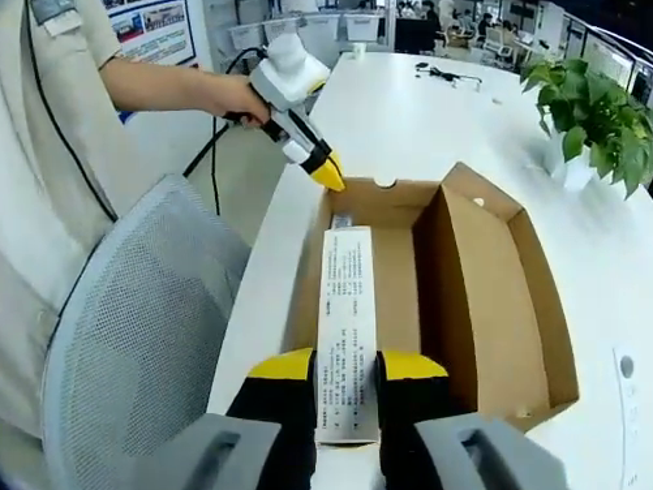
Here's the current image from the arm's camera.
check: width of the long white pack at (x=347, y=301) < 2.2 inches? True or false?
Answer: true
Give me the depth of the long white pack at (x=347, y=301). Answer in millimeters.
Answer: ~132 millimeters
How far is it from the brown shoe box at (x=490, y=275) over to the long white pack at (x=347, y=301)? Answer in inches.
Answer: ~8.6 inches
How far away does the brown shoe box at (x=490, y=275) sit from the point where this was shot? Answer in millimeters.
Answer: ~279 millimeters
